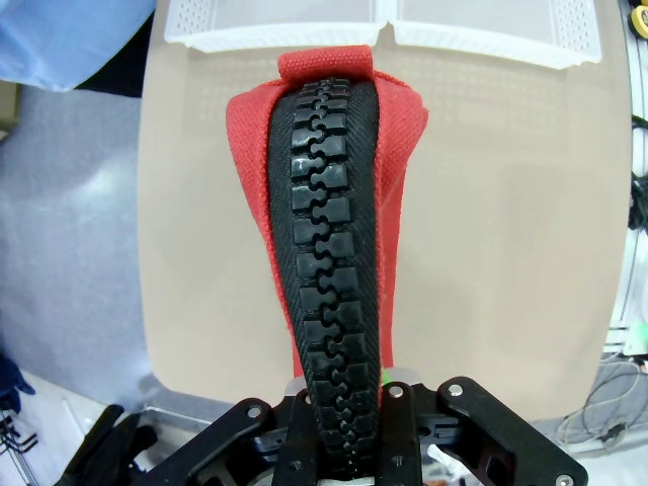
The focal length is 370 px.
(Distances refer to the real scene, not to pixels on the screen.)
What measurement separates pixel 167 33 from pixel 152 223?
0.723 feet

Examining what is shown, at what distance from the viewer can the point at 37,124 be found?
4.630 ft

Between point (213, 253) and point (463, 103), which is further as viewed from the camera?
point (213, 253)

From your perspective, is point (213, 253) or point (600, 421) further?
point (600, 421)

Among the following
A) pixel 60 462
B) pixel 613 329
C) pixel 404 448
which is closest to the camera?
pixel 404 448

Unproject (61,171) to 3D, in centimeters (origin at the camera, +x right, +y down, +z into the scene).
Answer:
(-128.7, -37.8, 143.4)

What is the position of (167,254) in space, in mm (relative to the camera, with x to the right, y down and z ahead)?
(-190, 6, 414)

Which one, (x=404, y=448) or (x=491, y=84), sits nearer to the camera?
(x=404, y=448)

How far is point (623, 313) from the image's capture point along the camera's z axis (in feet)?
1.59

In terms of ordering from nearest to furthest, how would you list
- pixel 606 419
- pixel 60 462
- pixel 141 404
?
pixel 606 419 → pixel 141 404 → pixel 60 462

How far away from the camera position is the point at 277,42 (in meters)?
0.33

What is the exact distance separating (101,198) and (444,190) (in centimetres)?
155.2

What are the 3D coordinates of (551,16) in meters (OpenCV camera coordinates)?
(0.261, -0.269, 0.306)

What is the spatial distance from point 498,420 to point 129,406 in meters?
2.04

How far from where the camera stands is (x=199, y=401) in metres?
1.53

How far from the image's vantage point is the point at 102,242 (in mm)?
1459

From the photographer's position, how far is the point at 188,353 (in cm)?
43.6

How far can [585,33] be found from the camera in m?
0.25

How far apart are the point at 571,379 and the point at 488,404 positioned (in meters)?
0.41

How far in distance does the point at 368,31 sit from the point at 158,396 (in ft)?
5.88

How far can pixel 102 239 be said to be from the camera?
145.6cm

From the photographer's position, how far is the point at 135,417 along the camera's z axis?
4.993ft

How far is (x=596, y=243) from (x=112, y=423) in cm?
192.4
